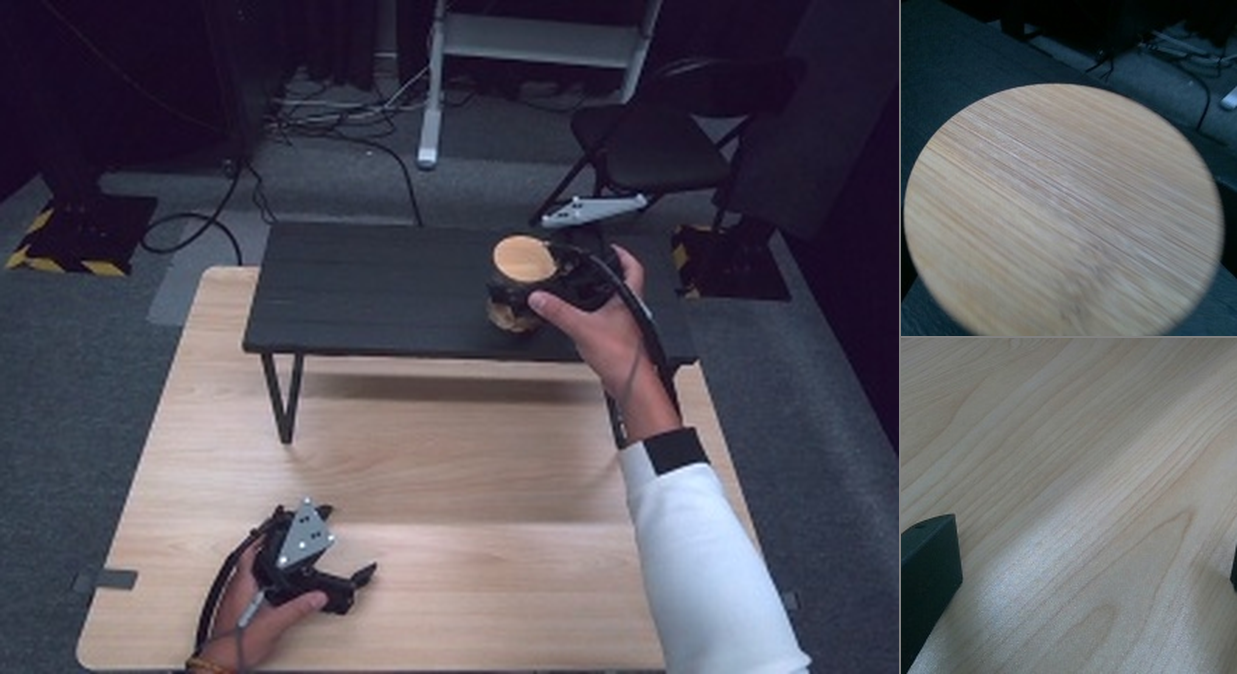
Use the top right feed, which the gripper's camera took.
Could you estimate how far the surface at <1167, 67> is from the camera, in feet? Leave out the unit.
7.0
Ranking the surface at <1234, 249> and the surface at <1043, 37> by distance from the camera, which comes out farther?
surface at <1043, 37>
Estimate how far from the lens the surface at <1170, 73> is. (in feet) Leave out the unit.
6.9
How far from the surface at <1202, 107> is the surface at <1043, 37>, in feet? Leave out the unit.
3.9
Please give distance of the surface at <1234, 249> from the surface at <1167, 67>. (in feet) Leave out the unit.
7.4
